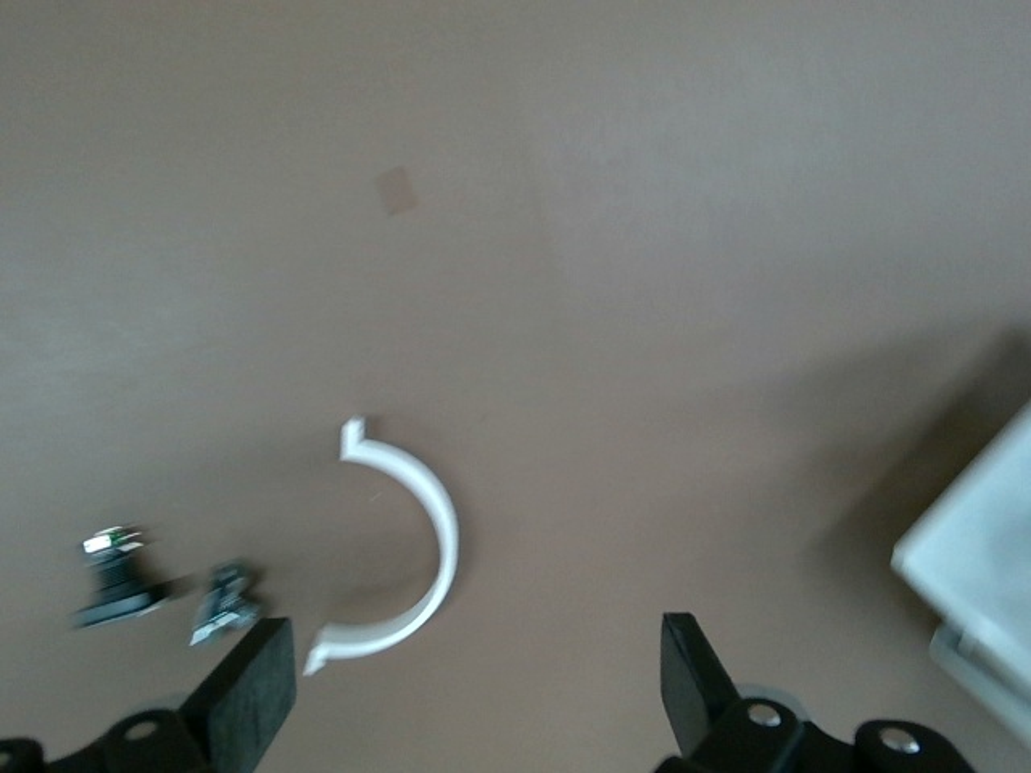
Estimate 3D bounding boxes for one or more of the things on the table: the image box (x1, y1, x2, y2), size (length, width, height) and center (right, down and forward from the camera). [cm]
small black metal part: [74, 527, 169, 628], [6.5, 6.3, 2.1], [-29.7, 13.9, 46.0] cm
white curved plastic handle: [304, 417, 459, 675], [19.6, 9.9, 1.5], [-9.5, 12.9, 47.5] cm

